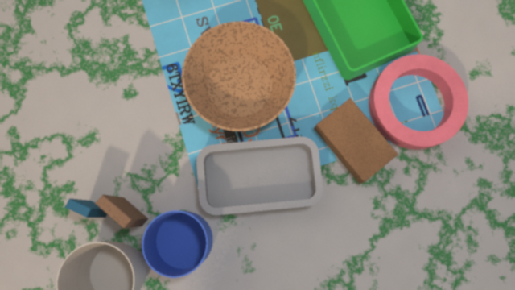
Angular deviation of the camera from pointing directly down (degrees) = 9 deg
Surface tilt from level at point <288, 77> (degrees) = 62 deg
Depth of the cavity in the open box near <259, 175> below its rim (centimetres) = 2 cm
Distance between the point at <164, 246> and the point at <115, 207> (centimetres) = 9 cm
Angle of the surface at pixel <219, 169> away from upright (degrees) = 90 deg
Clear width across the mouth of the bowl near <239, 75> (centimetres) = 12 cm
